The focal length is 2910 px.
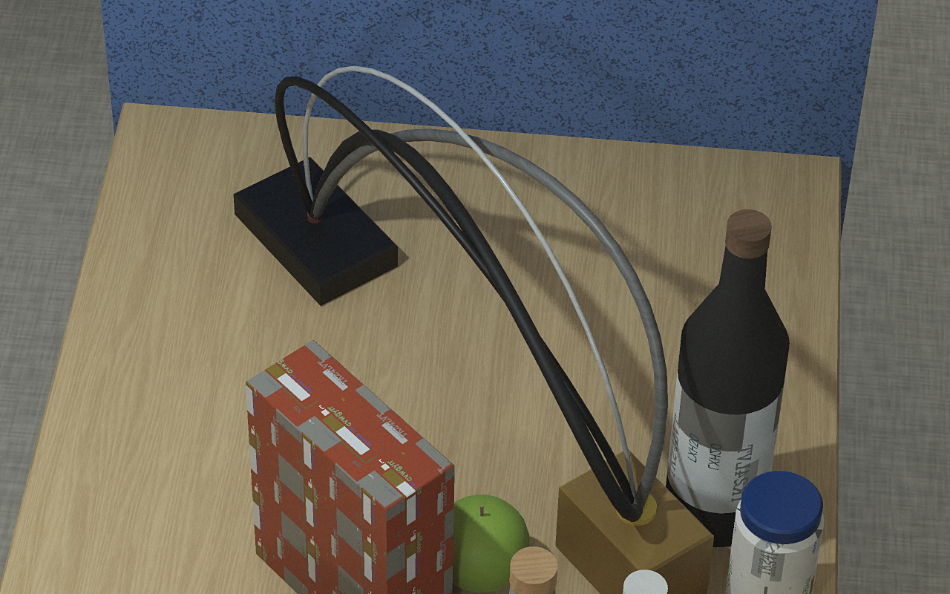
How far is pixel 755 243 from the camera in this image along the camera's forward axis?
6.386ft

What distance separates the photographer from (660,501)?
208.5cm

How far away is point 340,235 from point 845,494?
34.22 inches

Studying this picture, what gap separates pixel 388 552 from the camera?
1.955 m

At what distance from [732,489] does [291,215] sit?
0.457 meters

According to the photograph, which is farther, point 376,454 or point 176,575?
point 176,575

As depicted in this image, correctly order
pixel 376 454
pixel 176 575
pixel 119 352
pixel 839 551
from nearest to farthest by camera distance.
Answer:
pixel 376 454, pixel 176 575, pixel 119 352, pixel 839 551

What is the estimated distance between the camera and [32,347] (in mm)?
3114

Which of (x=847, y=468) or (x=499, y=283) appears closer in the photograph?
(x=499, y=283)

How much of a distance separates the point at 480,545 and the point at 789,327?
368 mm

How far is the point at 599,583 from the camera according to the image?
210.9 cm

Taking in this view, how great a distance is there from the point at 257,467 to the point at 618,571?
0.878 feet

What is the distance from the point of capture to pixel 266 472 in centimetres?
204.6

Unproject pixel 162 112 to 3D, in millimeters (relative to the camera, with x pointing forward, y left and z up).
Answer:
(2456, 264, 156)

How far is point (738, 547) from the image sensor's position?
6.727 ft

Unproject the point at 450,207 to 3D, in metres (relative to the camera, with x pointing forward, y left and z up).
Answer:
(2.082, 0.018, 0.064)

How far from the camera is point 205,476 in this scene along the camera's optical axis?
7.173 ft
